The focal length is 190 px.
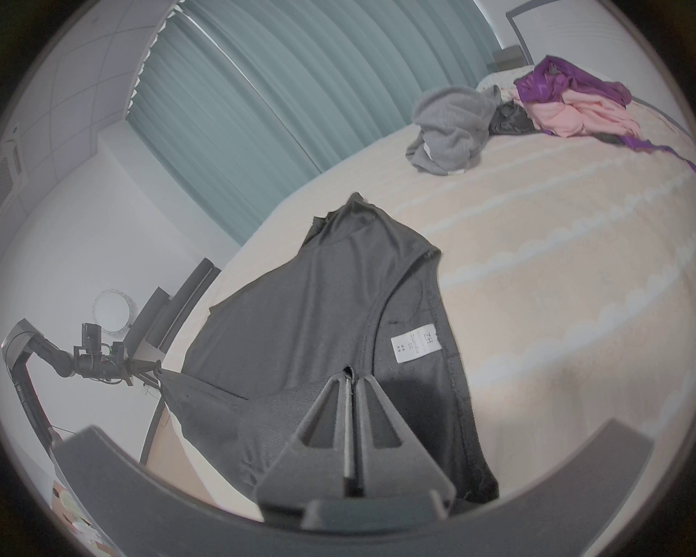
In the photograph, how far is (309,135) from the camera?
124.5cm

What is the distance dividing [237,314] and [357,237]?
28.4 centimetres

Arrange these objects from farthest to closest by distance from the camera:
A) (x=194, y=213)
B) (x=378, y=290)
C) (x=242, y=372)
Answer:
(x=194, y=213), (x=242, y=372), (x=378, y=290)

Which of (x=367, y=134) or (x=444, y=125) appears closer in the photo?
(x=444, y=125)

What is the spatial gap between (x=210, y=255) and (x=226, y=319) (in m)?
2.27

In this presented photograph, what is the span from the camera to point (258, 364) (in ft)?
0.68

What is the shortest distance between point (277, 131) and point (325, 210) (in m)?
1.39

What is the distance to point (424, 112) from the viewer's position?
261mm

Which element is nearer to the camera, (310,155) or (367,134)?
(367,134)

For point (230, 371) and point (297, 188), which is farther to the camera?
point (297, 188)

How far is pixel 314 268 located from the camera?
280 millimetres

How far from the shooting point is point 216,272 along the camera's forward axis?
206.5cm

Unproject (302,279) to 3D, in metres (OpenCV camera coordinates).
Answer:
(-0.067, 0.001, 0.279)

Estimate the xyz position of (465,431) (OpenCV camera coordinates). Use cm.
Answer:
(6.4, 8.2, 7.3)

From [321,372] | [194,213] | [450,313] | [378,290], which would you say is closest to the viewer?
[450,313]

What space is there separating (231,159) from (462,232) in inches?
84.54

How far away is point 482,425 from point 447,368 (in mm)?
40

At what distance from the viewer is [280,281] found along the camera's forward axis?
1.071 ft

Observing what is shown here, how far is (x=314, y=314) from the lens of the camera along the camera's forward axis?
209 mm

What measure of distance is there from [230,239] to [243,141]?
135.4 cm

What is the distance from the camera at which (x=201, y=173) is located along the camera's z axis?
1.62m

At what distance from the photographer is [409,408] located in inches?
3.81

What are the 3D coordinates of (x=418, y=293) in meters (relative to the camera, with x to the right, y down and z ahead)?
(0.059, 0.012, 0.150)
